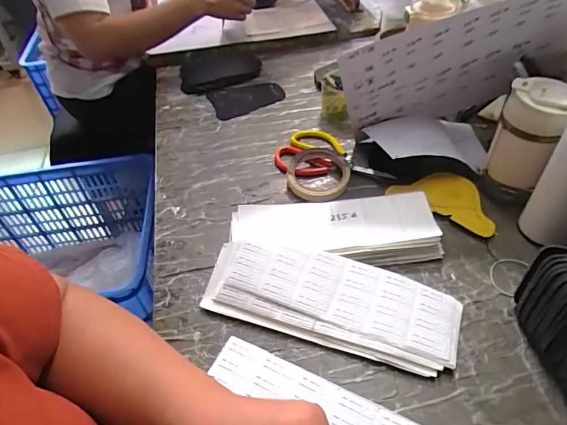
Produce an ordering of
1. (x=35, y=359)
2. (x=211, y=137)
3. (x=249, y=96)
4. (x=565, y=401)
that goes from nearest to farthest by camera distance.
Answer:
(x=35, y=359), (x=565, y=401), (x=211, y=137), (x=249, y=96)

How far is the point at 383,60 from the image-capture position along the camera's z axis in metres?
0.53

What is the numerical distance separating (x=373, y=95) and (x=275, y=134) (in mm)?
194

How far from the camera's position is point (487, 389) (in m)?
0.40

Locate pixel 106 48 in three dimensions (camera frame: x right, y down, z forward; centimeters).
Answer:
(-34.4, -31.8, 78.8)

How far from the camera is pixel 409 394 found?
400 millimetres

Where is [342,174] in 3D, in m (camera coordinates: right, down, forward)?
(0.090, -0.057, 0.617)

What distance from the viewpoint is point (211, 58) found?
93.2cm

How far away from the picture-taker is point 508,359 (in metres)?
0.42

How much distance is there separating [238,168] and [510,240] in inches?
16.02

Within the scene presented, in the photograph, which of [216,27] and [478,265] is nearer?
[478,265]

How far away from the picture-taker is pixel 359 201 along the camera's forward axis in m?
0.55

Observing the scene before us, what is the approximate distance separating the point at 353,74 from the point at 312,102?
23.5 centimetres

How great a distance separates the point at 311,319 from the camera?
0.45 meters

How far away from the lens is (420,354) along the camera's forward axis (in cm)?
41.3

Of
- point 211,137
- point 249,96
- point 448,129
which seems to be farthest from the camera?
point 249,96

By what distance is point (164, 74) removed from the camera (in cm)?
86.2

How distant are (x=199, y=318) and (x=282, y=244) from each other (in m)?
0.13

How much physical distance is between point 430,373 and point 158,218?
0.40 metres

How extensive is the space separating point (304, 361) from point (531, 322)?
9.51 inches

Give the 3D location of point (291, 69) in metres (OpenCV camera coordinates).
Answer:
(0.018, -0.312, 0.882)

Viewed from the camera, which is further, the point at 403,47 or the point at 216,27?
the point at 216,27

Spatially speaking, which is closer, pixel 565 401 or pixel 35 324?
pixel 35 324
